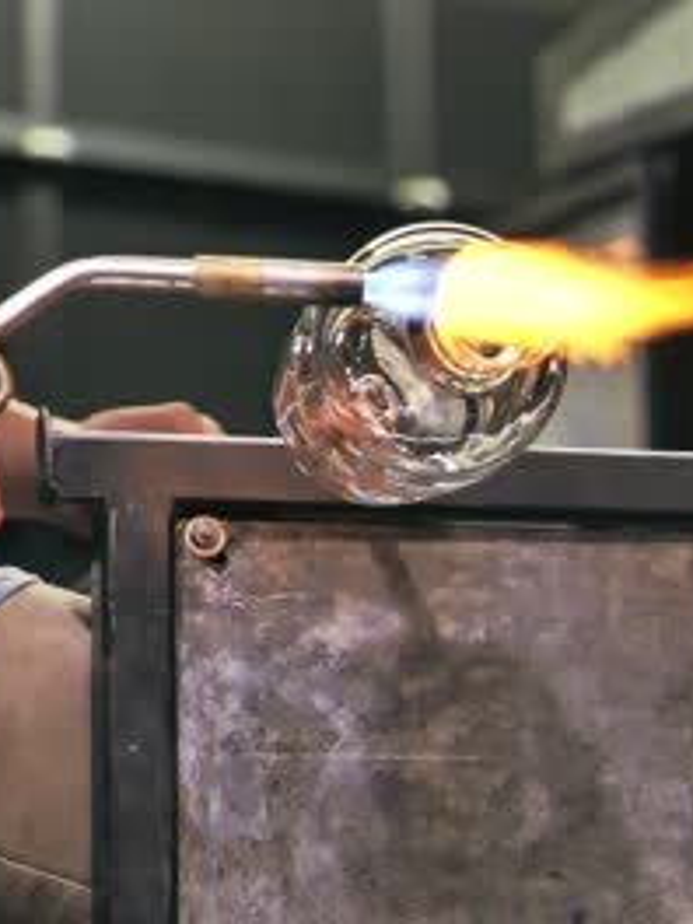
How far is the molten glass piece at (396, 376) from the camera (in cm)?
241.0
